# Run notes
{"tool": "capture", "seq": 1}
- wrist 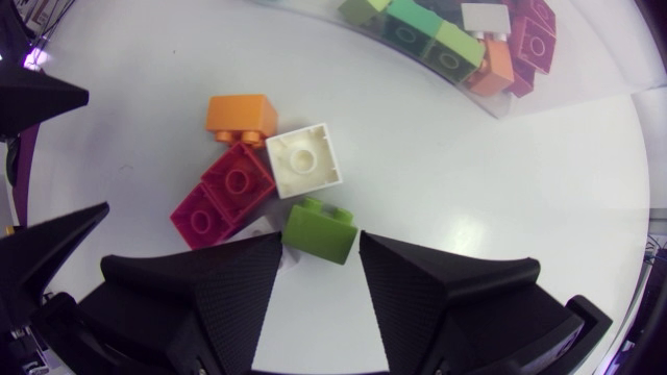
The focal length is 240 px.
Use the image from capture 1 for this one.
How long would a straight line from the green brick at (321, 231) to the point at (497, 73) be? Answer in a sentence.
Taking depth into account, the green brick at (321, 231) and the point at (497, 73) are 5.2in apart.
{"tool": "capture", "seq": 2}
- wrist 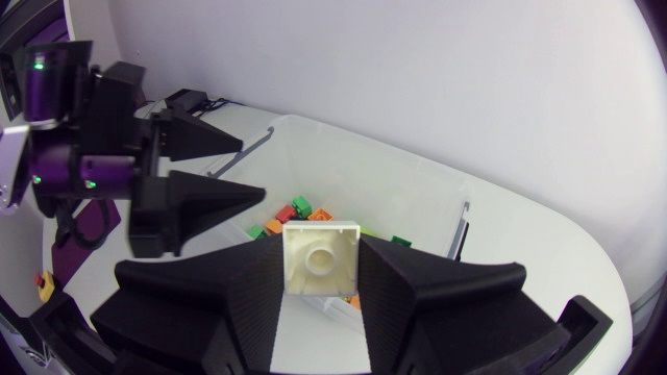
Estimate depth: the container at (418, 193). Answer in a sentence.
Looking through the camera, the container at (418, 193) is about 10.7in away.
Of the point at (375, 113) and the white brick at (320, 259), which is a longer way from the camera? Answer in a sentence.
Looking at the point at (375, 113) and the white brick at (320, 259), the one further back is the point at (375, 113).
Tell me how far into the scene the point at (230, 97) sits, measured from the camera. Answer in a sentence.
Measured from the camera, the point at (230, 97) is 33.2in away.
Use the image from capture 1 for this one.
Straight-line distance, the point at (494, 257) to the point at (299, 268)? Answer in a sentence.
In the real scene, the point at (494, 257) and the point at (299, 268) are separated by 5.3in, point to point.
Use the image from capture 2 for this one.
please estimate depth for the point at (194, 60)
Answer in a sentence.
Measured from the camera, the point at (194, 60) is 32.5in away.
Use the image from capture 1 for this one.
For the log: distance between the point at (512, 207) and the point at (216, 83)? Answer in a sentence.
The actual distance between the point at (512, 207) and the point at (216, 83) is close to 9.0in.
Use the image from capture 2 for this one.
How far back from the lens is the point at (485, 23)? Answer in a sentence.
The z-distance from the camera to the point at (485, 23) is 11.0in.
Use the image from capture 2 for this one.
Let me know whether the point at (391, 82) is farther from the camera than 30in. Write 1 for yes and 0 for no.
0
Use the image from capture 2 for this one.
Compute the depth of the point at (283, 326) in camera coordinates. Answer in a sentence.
The range from the camera to the point at (283, 326) is 11.1in.
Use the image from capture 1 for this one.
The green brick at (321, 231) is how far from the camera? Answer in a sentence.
From the lens, the green brick at (321, 231) is about 4.7in away.
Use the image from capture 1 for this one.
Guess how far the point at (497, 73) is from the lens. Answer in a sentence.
The z-distance from the camera to the point at (497, 73) is 3.8in.
